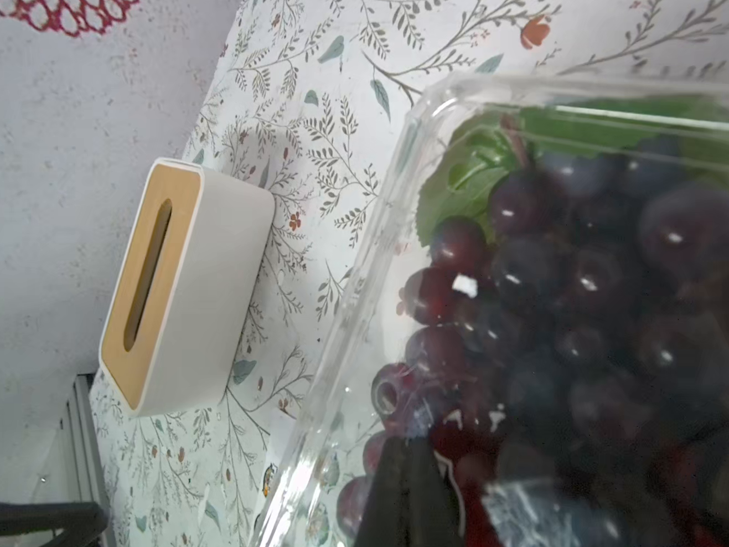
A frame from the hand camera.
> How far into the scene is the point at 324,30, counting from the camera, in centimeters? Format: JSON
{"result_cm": 31}
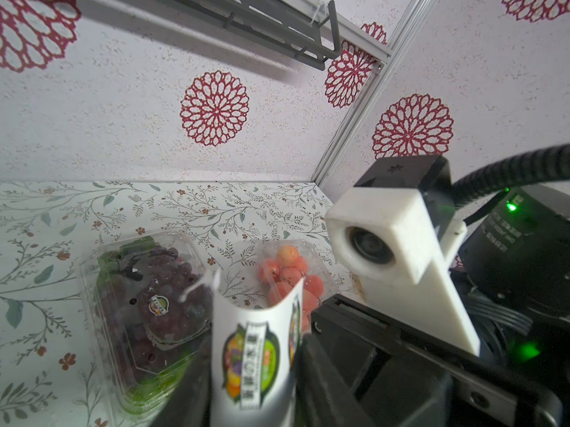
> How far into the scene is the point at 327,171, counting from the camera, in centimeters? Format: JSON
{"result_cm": 88}
